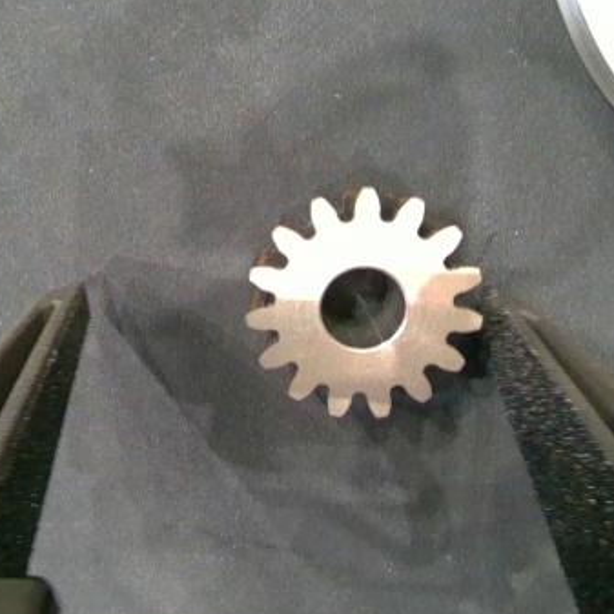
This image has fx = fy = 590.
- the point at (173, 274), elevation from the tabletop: 0.000 meters.
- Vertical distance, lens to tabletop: 0.129 meters.
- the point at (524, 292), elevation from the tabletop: 0.000 meters.
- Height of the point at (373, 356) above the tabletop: 0.026 meters.
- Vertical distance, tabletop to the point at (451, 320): 0.027 meters.
